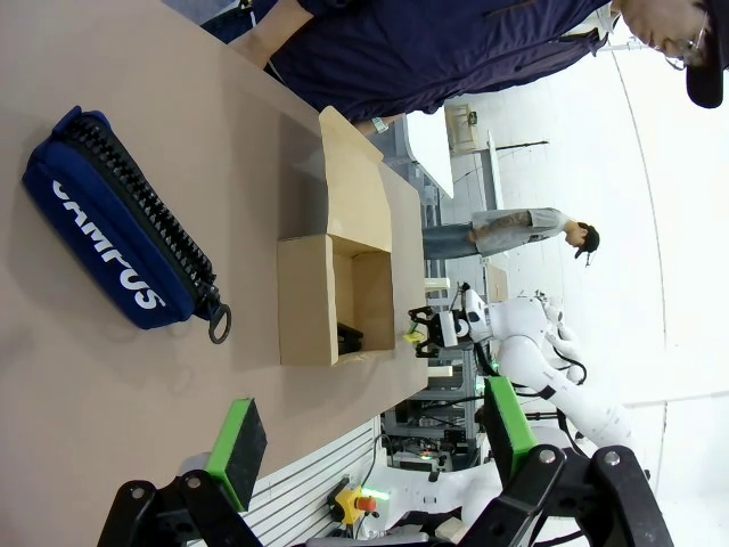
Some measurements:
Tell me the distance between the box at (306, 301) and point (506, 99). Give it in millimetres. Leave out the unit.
4358
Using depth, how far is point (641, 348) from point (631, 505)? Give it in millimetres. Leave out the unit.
4405
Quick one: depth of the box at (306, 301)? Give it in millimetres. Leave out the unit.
563
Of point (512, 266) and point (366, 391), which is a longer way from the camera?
point (512, 266)
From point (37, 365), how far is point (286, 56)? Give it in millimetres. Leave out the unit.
618
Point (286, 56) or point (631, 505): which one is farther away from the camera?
point (286, 56)
